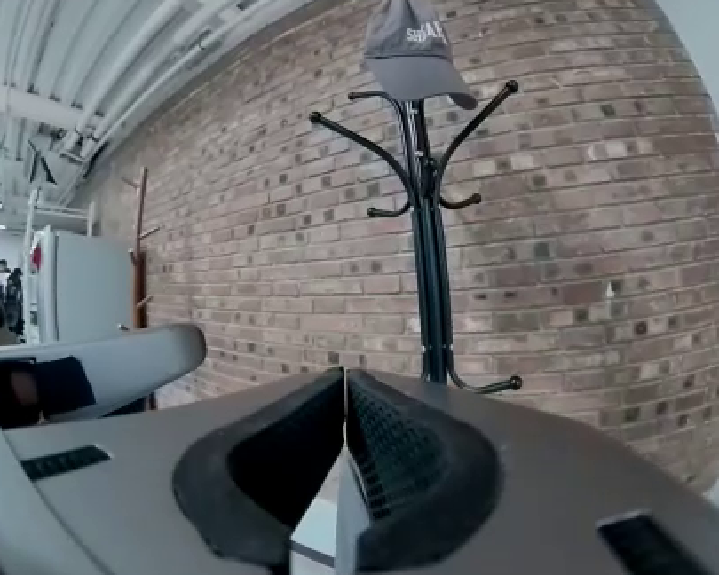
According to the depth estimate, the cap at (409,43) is 26.5 cm from the camera.
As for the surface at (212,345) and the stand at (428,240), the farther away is the surface at (212,345).
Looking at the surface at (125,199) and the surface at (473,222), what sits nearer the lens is the surface at (473,222).
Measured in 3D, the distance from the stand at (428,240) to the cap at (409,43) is 31.1 cm.
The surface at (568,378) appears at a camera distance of 62.3 cm.
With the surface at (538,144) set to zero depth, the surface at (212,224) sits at 51.9 cm.
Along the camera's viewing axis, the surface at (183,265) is 122.5 cm out.
